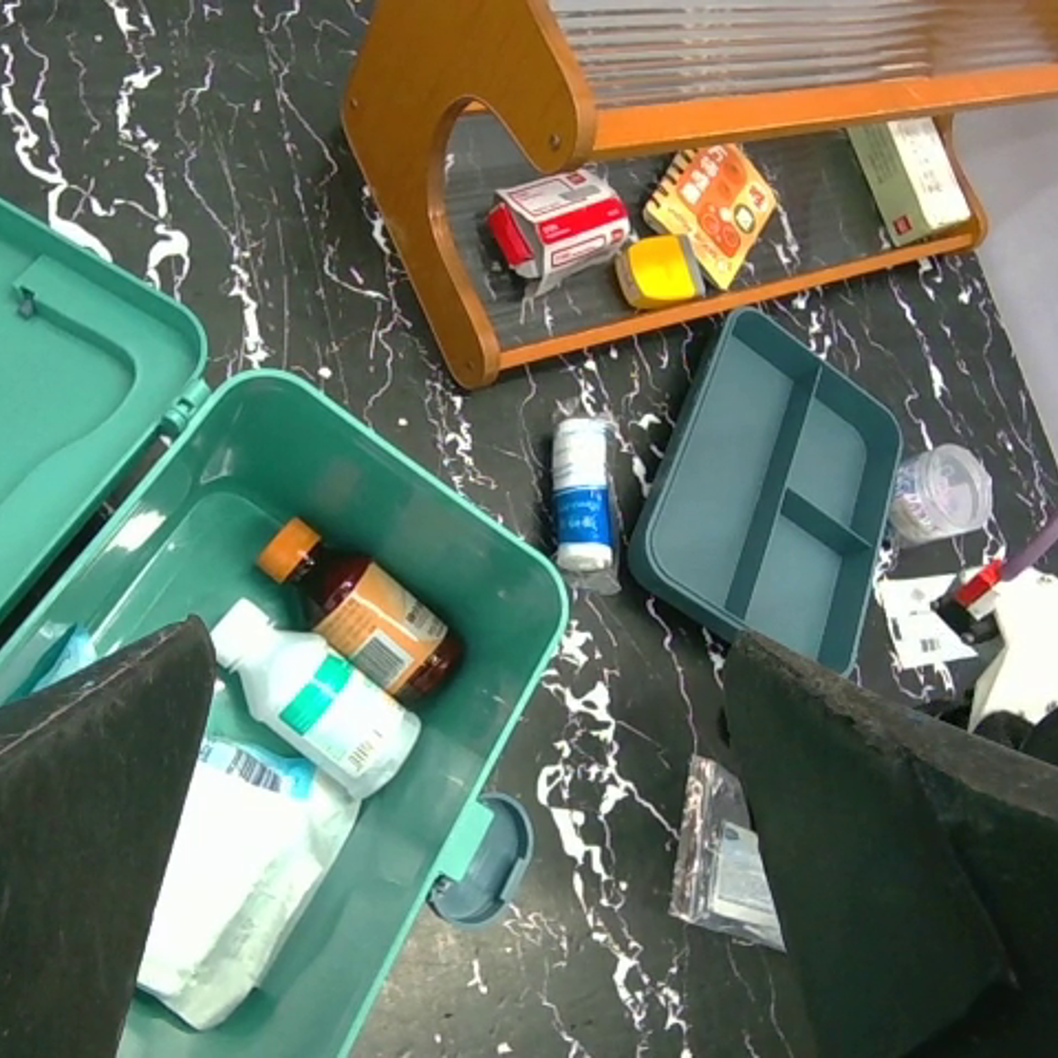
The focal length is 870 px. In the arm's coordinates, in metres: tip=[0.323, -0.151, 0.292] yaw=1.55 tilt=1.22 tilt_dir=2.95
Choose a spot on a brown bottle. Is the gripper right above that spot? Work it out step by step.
Brown bottle: pixel (362, 618)
Spot straight below the gripper: (222, 744)
Offset right in the picture ≈ 0.053 m
Offset up in the picture ≈ 0.055 m
Picture right, in the arm's axes = (cos(yaw), sin(yaw)) = (cos(1.55), sin(1.55)) = (0.021, 1.000)
Picture up, in the arm's axes = (-sin(yaw), cos(yaw)) = (-1.000, 0.021)
Move = offset right · picture right + offset up · picture up = 0.053 · (0.021, 1.000) + 0.055 · (-1.000, 0.021) = (-0.054, 0.054) m
New position = tip + move = (0.323, -0.151) + (-0.054, 0.054) = (0.269, -0.097) m
Length of the move = √((-0.054)² + 0.054²) = 0.076 m
Lined up (within 0.02 m)? 0.076 ≥ 0.02, so no
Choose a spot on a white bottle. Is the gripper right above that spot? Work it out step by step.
White bottle: pixel (314, 702)
Spot straight below the gripper: (222, 744)
Offset right in the picture ≈ 0.033 m
Offset up in the picture ≈ 0.017 m
Picture right, in the arm's axes = (cos(yaw), sin(yaw)) = (cos(1.55), sin(1.55)) = (0.021, 1.000)
Picture up, in the arm's axes = (-sin(yaw), cos(yaw)) = (-1.000, 0.021)
Move = offset right · picture right + offset up · picture up = 0.033 · (0.021, 1.000) + 0.017 · (-1.000, 0.021) = (-0.016, 0.033) m
New position = tip + move = (0.323, -0.151) + (-0.016, 0.033) = (0.307, -0.118) m
Length of the move = √((-0.016)² + 0.033²) = 0.037 m
Lined up (within 0.02 m)? 0.037 ≥ 0.02, so no
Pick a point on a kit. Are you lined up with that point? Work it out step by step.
Kit: pixel (446, 776)
Spot straight below the gripper: (222, 744)
Offset right in the picture ≈ 0.075 m
Offset up in the picture ≈ -0.014 m
Picture right, in the arm's axes = (cos(yaw), sin(yaw)) = (cos(1.55), sin(1.55)) = (0.021, 1.000)
Picture up, in the arm's axes = (-sin(yaw), cos(yaw)) = (-1.000, 0.021)
Move = offset right · picture right + offset up · picture up = 0.075 · (0.021, 1.000) + (-0.014) · (-1.000, 0.021) = (0.016, 0.075) m
New position = tip + move = (0.323, -0.151) + (0.016, 0.075) = (0.339, -0.076) m
Length of the move = √(0.016² + 0.075²) = 0.077 m
Lined up (within 0.02 m)? 0.077 ≥ 0.02, so no
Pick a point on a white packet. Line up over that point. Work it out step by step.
White packet: pixel (236, 882)
Spot straight below the gripper: (222, 744)
Offset right in the picture ≈ 0.007 m
Offset up in the picture ≈ -0.054 m
Picture right, in the arm's axes = (cos(yaw), sin(yaw)) = (cos(1.55), sin(1.55)) = (0.021, 1.000)
Picture up, in the arm's axes = (-sin(yaw), cos(yaw)) = (-1.000, 0.021)
Move = offset right · picture right + offset up · picture up = 0.007 · (0.021, 1.000) + (-0.054) · (-1.000, 0.021) = (0.054, 0.006) m
New position = tip + move = (0.323, -0.151) + (0.054, 0.006) = (0.377, -0.145) m
Length of the move = √(0.054² + 0.006²) = 0.054 m
Lined up to begin with (within 0.02 m)? 0.054 ≥ 0.02, so no
